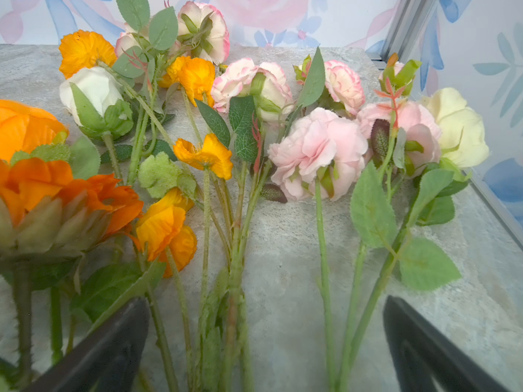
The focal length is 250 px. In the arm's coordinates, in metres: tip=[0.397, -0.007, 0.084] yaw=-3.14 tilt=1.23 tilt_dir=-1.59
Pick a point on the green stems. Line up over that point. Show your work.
Green stems: at (234, 294)
Going straight down, the gripper lands at: (254, 350)
Error right in the picture ~ -0.013 m
Error up in the picture ~ 0.022 m
Picture right, in the arm's axes = (cos(yaw), sin(yaw)) = (cos(-3.14), sin(-3.14)) = (-1.000, -0.002)
Picture up, in the arm's axes = (-sin(yaw), cos(yaw)) = (0.002, -1.000)
Move = error right * picture right + error up * picture up = -0.013 * (-1.000, -0.002) + 0.022 * (0.002, -1.000) = (0.013, -0.022) m
Target = tip + move = (0.397, -0.007) + (0.013, -0.022) = (0.410, -0.029) m
Distance to move = sqrt(0.013**2 + (-0.022)**2) = 0.026 m
Lined up before moving (within 0.02 m)? 0.026 >= 0.02, so no
